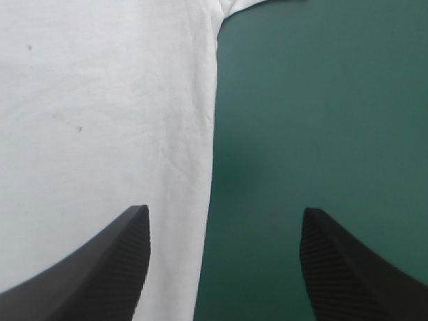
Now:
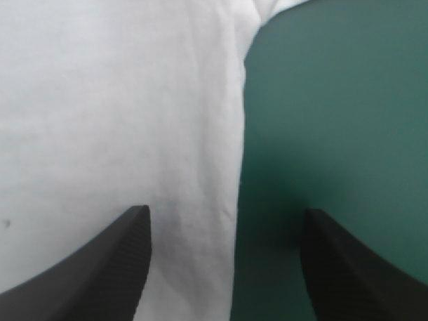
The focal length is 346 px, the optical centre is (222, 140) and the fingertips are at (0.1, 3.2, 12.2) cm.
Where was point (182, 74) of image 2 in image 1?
[183, 43]
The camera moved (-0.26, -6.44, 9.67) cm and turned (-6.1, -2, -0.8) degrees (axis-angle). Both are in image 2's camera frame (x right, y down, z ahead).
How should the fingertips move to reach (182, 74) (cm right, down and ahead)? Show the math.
Match in image 1: (183, 43)
Lens distortion: small
Corrected for the turn = (183, 43) rotated by (6.1, 2, 0.8) degrees = (196, 2)
Shift in y = 2 - 74 = -72 px
Pixels from centre = 2 - 140 = -138 px
Depth = (focal length * move down - pixels from centre * move ahead) / shift = (346 * (-6.44) - (-138) * 9.67) / (-72) = (-2228.24 - (-1334.46)) / (-72) = -893.78 / (-72) = 12.4 cm
Right of the camera = (x - centre x) * depth / focal length = (182 - 222) * 12.4 / 346 = -1.4 cm
Down from the camera = (y - centre y) * depth / focal length = (74 - 140) * 12.4 / 346 = -2.4 cm
Offset = (right, down, depth) - fingertips = (-1.4, -2.4, 12.4) - (0.1, 3.2, 12.2) = (-1.5, -5.6, 0.2) cm
If I closed now, would that point be between the fingertips? no
